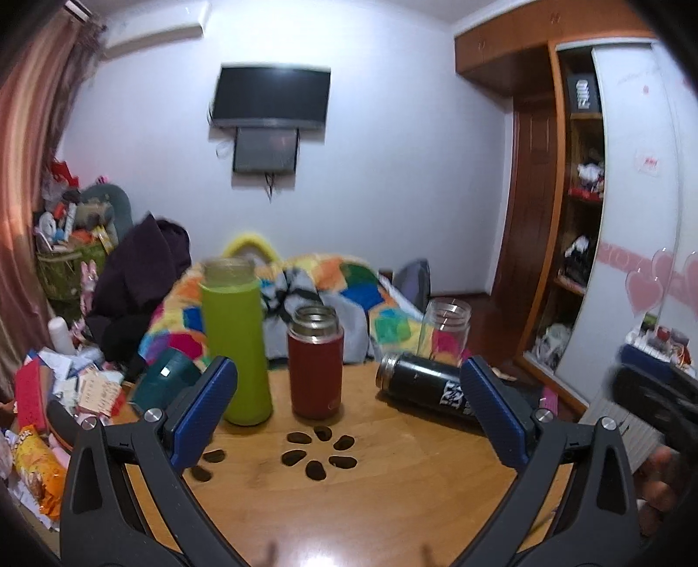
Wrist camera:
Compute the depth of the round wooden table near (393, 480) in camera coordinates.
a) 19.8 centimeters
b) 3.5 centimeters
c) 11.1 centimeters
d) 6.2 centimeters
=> a
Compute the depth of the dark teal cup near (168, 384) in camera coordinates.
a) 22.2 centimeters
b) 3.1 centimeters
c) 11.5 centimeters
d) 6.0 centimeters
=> a
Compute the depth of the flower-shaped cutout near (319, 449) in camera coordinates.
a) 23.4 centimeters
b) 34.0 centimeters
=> a
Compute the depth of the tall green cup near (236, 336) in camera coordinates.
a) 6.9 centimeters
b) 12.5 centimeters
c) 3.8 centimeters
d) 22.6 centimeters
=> d
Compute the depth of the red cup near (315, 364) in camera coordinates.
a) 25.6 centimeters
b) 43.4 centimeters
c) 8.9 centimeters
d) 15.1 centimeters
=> a
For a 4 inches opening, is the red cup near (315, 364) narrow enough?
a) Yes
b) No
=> a
